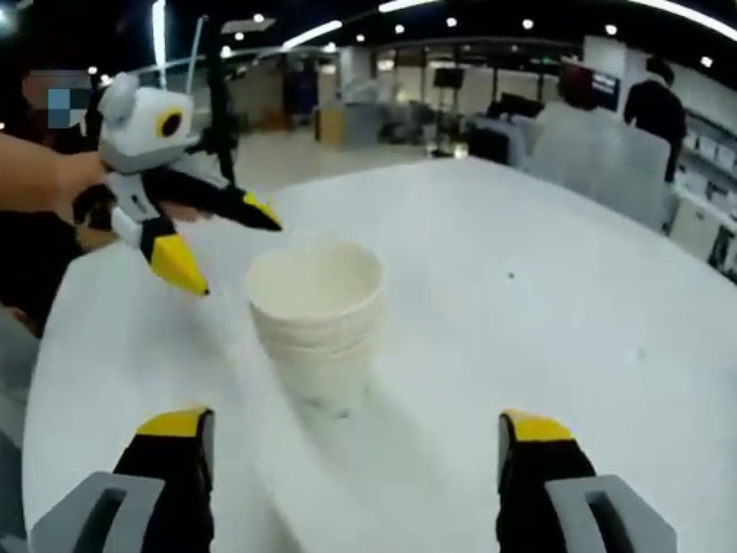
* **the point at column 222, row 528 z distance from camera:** 12.6 centimeters
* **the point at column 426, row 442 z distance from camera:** 19.1 centimeters
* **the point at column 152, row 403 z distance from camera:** 19.7 centimeters
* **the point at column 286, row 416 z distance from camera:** 20.6 centimeters
